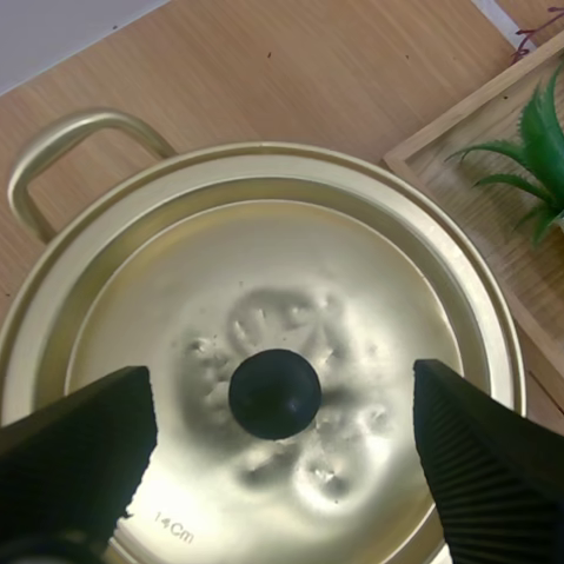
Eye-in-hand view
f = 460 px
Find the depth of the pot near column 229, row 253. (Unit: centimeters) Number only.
15.8
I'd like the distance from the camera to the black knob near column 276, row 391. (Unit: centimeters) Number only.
12.2
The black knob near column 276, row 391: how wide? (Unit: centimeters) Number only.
2.6
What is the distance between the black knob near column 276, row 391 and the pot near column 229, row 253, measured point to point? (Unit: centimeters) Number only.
5.7
